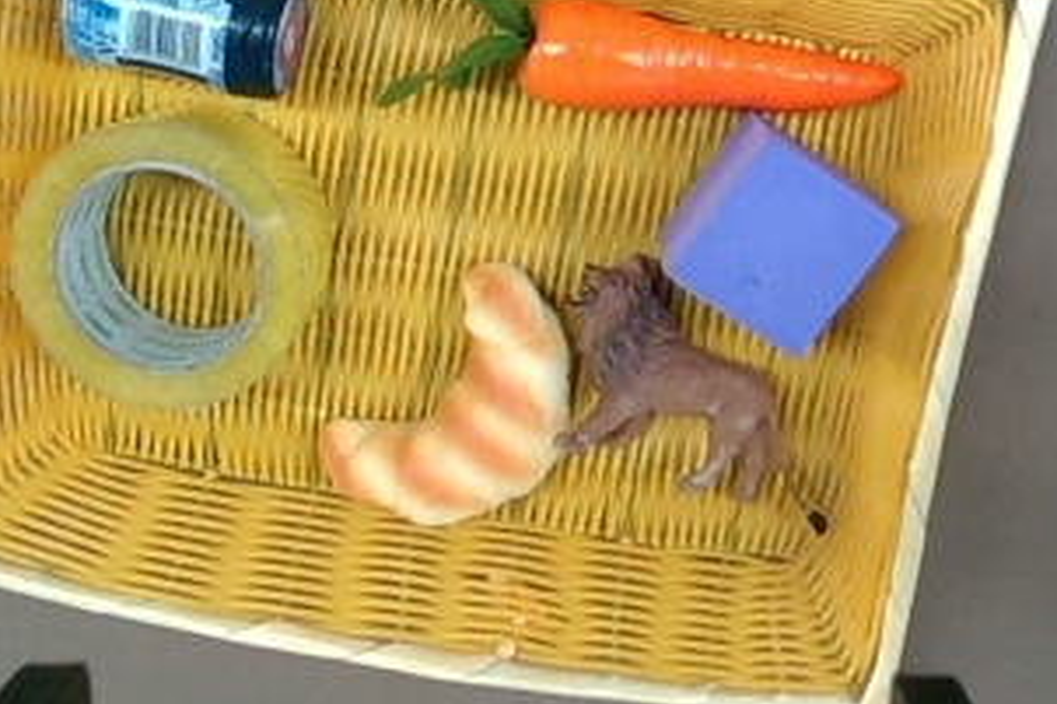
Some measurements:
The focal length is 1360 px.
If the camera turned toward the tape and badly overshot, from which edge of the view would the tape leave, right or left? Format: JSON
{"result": "right"}

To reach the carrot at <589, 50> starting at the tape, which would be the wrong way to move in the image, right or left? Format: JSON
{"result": "left"}

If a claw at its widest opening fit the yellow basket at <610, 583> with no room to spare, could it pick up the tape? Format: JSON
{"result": "yes"}

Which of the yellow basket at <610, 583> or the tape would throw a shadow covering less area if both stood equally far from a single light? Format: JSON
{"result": "the tape"}

